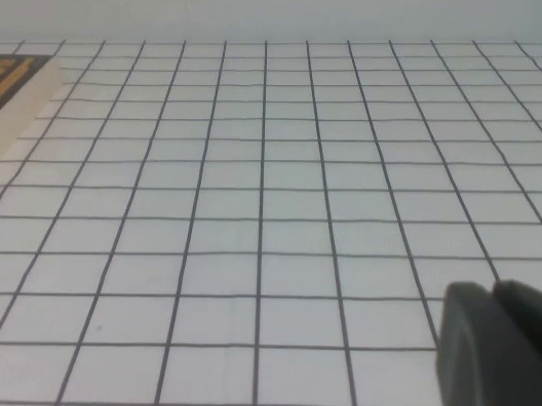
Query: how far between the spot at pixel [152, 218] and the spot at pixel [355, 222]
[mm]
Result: 140
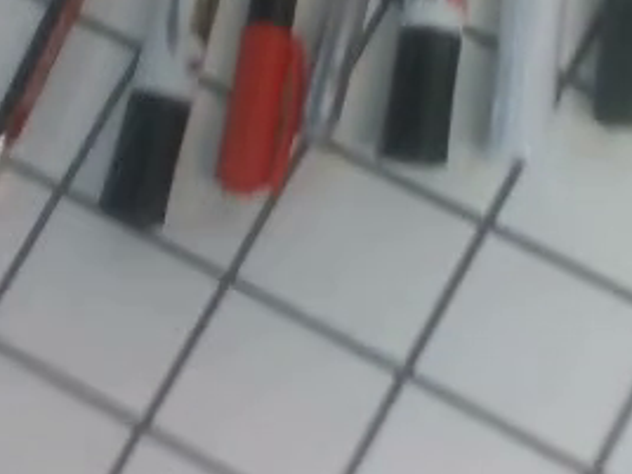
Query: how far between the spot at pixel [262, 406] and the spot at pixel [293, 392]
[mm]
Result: 8
